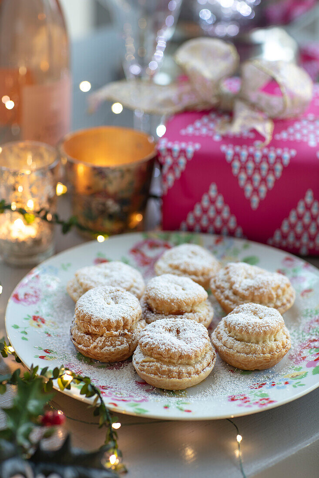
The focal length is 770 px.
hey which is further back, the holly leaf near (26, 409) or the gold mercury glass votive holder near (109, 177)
gold mercury glass votive holder
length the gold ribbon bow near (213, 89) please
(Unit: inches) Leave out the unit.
8.1
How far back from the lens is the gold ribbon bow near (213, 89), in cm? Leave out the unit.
72.8
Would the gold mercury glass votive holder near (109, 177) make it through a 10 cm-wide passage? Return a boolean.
True
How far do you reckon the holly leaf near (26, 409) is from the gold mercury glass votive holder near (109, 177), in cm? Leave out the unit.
26.6
